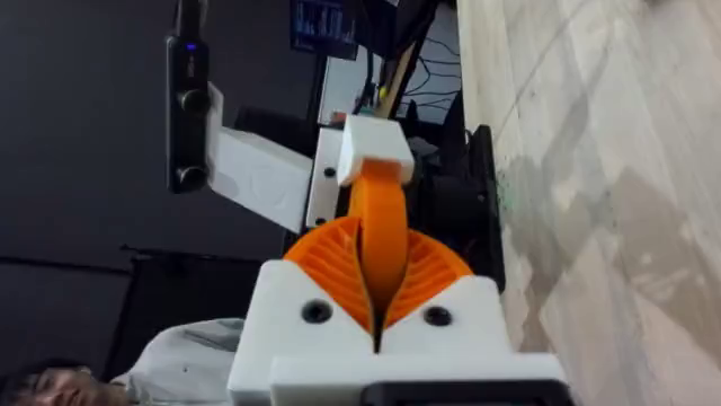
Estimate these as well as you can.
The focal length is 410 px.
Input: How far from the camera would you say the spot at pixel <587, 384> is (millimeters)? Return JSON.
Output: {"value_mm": 271}
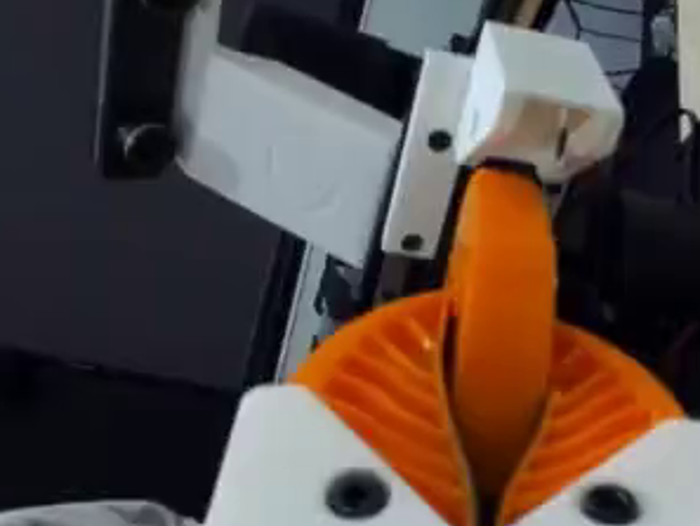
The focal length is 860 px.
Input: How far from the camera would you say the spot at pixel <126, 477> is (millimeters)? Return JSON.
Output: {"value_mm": 1823}
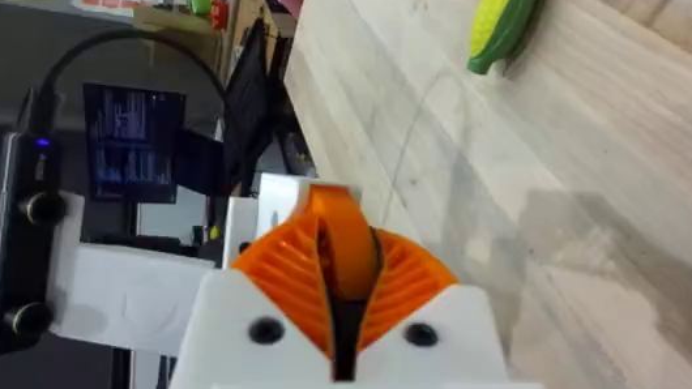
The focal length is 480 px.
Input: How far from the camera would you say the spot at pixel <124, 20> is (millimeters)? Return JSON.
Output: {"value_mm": 3278}
